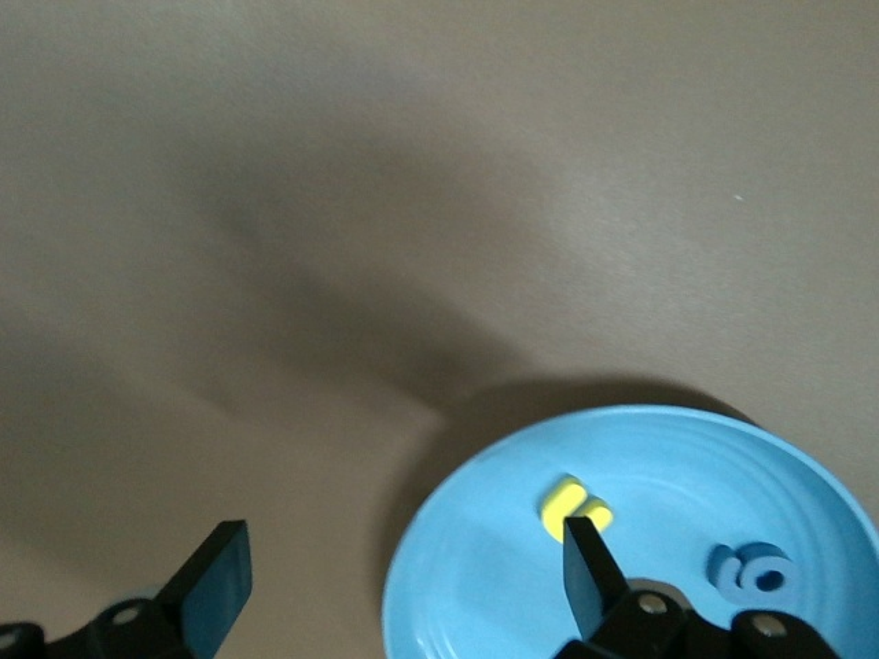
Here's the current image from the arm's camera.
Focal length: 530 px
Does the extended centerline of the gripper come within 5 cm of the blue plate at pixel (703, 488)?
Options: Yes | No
No
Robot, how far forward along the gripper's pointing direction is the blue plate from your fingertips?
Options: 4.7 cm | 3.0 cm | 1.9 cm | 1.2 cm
4.7 cm
